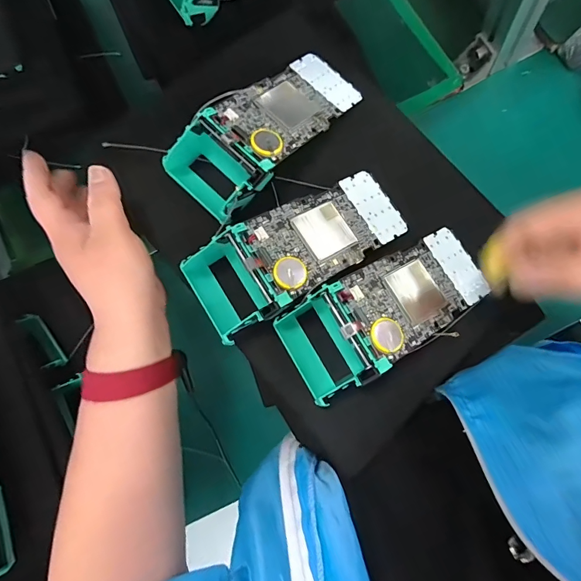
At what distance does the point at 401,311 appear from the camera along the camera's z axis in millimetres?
277

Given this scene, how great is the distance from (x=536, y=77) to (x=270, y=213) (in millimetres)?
395

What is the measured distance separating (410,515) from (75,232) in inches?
11.56

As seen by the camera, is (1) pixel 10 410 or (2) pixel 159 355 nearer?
(2) pixel 159 355

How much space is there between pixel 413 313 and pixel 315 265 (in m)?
0.08

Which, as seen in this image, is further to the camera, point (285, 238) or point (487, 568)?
point (285, 238)

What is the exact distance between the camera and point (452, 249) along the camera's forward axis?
31.5 cm

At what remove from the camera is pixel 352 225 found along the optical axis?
0.31 metres

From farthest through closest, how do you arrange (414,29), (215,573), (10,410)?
(414,29)
(10,410)
(215,573)

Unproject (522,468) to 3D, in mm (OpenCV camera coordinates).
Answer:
(133, 100, 216)

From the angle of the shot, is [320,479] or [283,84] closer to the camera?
[320,479]

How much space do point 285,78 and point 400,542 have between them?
346 millimetres

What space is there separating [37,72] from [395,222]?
1.432 ft

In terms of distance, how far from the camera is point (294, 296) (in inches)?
10.84

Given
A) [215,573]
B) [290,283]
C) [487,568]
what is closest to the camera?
[487,568]

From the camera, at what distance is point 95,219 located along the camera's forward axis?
277mm

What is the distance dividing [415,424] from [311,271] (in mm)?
132

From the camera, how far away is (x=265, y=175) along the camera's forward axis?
0.949ft

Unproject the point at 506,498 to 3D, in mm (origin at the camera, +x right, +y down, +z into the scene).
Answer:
(115, 109, 203)

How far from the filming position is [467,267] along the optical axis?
31.0 cm

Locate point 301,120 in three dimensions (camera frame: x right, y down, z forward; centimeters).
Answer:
(1.0, -14.3, 30.9)

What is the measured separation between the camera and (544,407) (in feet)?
0.80

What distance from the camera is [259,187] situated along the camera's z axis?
11.68 inches
